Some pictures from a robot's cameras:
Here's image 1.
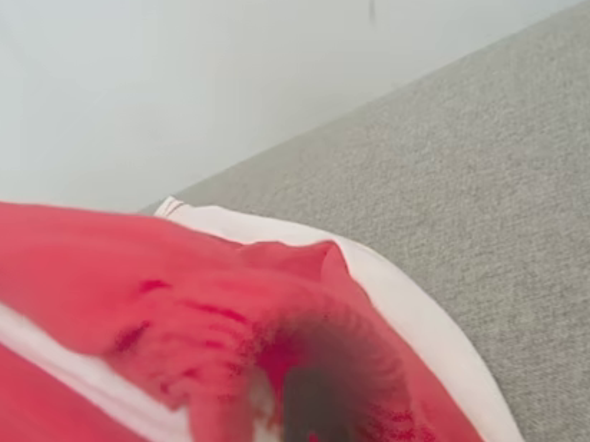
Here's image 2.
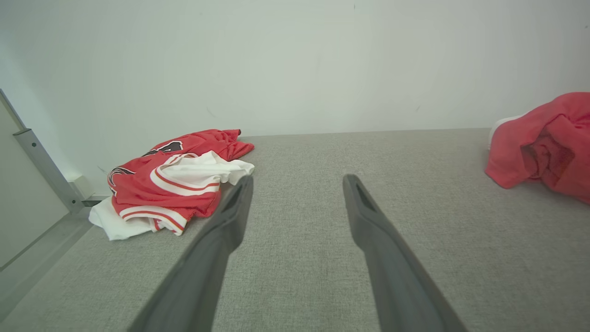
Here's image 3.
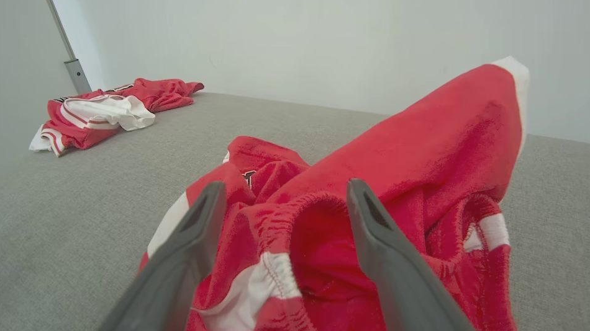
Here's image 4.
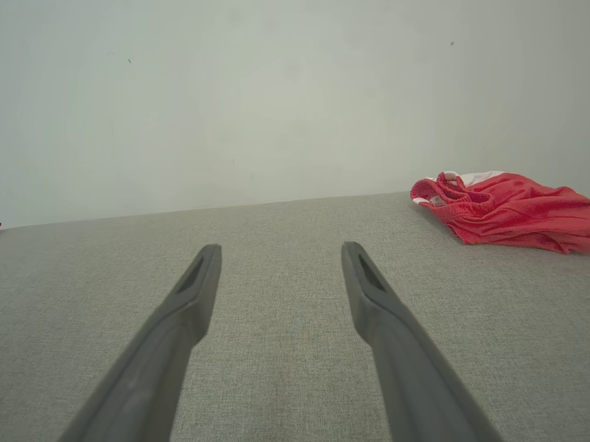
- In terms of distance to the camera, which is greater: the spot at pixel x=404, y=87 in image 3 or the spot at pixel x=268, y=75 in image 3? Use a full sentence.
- Ranking the spot at pixel x=404, y=87 in image 3 and the spot at pixel x=268, y=75 in image 3 by depth, the farther comes out as the spot at pixel x=268, y=75 in image 3.
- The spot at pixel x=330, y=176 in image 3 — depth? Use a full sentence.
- The spot at pixel x=330, y=176 in image 3 has a depth from the camera of 19.7 centimetres.
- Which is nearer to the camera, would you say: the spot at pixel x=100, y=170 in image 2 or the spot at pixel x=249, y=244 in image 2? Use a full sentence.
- In the comparison between the spot at pixel x=100, y=170 in image 2 and the spot at pixel x=249, y=244 in image 2, the closer to the camera is the spot at pixel x=249, y=244 in image 2.
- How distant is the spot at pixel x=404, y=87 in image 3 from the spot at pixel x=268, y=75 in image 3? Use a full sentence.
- Between the spot at pixel x=268, y=75 in image 3 and the spot at pixel x=404, y=87 in image 3, the distance is 31.2 centimetres.
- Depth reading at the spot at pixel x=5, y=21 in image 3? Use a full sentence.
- The estimated depth of the spot at pixel x=5, y=21 in image 3 from the camera is 84.3 centimetres.
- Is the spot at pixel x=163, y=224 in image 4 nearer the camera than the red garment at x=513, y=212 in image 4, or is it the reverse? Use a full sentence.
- Looking at the spot at pixel x=163, y=224 in image 4 and the red garment at x=513, y=212 in image 4, the camera sits closer to the red garment at x=513, y=212 in image 4.
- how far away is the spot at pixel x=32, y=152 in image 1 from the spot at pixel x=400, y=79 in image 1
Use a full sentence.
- The distance separating the spot at pixel x=400, y=79 in image 1 and the spot at pixel x=32, y=152 in image 1 is roughly 34.4 centimetres.
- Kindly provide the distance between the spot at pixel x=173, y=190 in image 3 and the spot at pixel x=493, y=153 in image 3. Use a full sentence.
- The distance separating the spot at pixel x=173, y=190 in image 3 and the spot at pixel x=493, y=153 in image 3 is roughly 27.1 centimetres.
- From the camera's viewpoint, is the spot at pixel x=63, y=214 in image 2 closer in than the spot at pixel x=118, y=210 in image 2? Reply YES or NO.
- NO
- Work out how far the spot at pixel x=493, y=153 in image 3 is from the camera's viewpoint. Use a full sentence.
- The camera is separated from the spot at pixel x=493, y=153 in image 3 by 17.9 centimetres.
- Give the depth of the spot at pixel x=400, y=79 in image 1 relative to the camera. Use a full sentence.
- In camera coordinates, the spot at pixel x=400, y=79 in image 1 has a depth of 54.7 centimetres.
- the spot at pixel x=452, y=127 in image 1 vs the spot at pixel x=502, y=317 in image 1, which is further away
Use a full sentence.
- Of the spot at pixel x=452, y=127 in image 1 and the spot at pixel x=502, y=317 in image 1, the one with the larger depth is the spot at pixel x=452, y=127 in image 1.
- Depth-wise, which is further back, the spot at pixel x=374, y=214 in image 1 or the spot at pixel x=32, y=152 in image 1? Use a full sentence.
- Checking the spot at pixel x=374, y=214 in image 1 against the spot at pixel x=32, y=152 in image 1, the farther from the camera turns out to be the spot at pixel x=32, y=152 in image 1.
